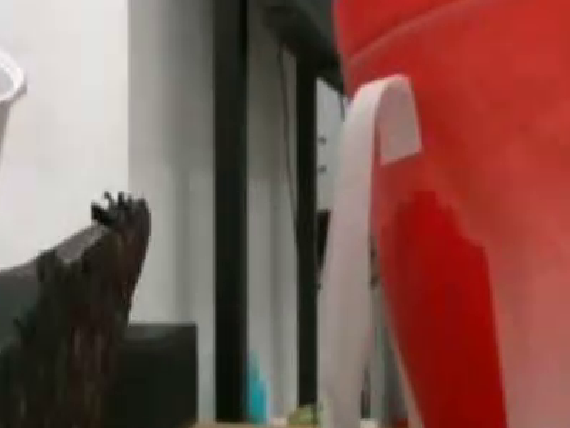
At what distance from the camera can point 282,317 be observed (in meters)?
1.448

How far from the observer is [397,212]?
0.267m

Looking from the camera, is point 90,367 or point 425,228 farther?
point 425,228

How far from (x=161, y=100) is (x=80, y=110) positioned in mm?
119

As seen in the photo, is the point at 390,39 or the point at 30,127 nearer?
the point at 390,39

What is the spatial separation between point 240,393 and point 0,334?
3.224ft

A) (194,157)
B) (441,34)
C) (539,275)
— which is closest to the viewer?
(539,275)

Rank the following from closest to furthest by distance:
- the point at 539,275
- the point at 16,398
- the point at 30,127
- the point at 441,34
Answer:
the point at 16,398, the point at 539,275, the point at 441,34, the point at 30,127

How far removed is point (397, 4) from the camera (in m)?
0.263

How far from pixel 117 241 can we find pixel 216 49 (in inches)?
37.17

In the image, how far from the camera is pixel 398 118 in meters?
0.258

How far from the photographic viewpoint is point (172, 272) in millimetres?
1065

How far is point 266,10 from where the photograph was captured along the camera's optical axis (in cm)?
89.5

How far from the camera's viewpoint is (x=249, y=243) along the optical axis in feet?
3.861

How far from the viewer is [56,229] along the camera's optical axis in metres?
0.966

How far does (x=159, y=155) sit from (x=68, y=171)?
0.125m

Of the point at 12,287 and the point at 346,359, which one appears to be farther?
the point at 346,359

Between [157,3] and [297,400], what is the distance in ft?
2.631

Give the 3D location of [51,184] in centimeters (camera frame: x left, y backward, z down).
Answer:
(30.6, -97.3, -3.0)

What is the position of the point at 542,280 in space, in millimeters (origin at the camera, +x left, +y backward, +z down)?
(-80, -207, 15)

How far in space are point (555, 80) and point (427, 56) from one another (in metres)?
0.054

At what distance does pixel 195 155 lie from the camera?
113.0 centimetres

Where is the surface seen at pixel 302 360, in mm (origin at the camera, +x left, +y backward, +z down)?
(-44, -1574, 248)
